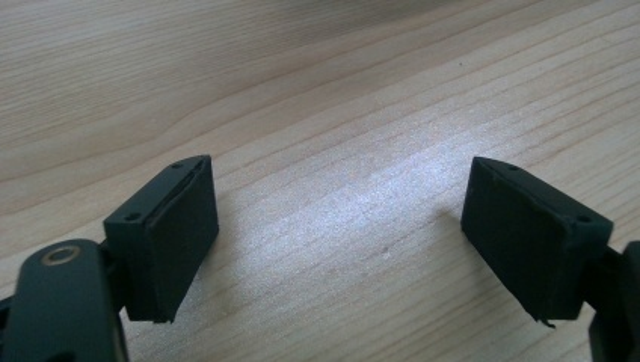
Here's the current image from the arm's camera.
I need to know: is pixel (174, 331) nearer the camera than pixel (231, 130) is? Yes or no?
yes
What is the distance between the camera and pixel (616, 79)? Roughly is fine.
about 13 centimetres
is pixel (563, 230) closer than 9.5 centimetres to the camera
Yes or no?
yes
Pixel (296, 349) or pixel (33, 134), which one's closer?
pixel (296, 349)
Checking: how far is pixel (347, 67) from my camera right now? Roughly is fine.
about 13 centimetres
